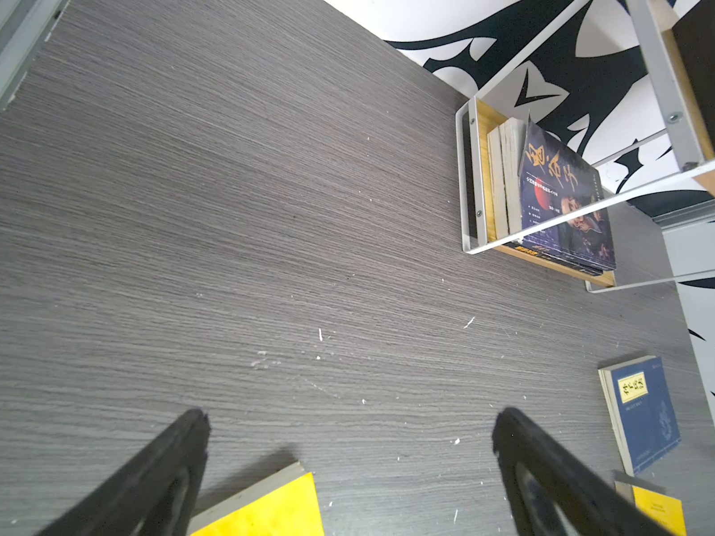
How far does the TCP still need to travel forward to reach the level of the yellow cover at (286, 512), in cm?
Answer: approximately 4.6 cm
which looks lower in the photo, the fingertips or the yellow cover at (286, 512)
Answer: the yellow cover at (286, 512)
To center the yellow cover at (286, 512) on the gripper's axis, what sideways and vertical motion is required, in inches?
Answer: left: 1.6 in, then down: 5.7 in
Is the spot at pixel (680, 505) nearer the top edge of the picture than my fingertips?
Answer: no
